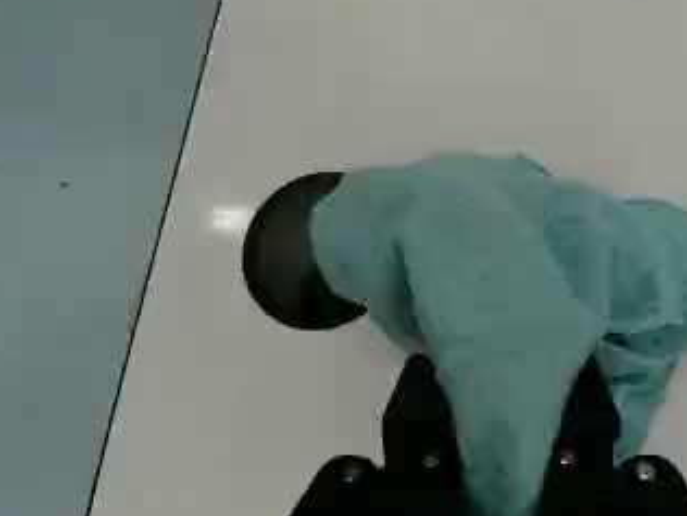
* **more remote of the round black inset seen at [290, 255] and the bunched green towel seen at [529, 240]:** The round black inset
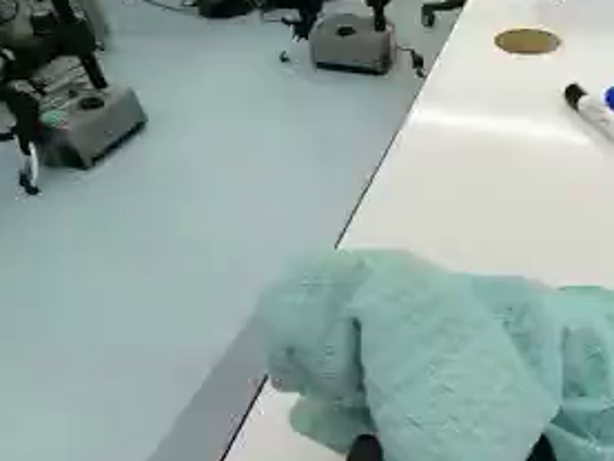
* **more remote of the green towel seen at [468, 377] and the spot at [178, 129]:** The spot at [178, 129]
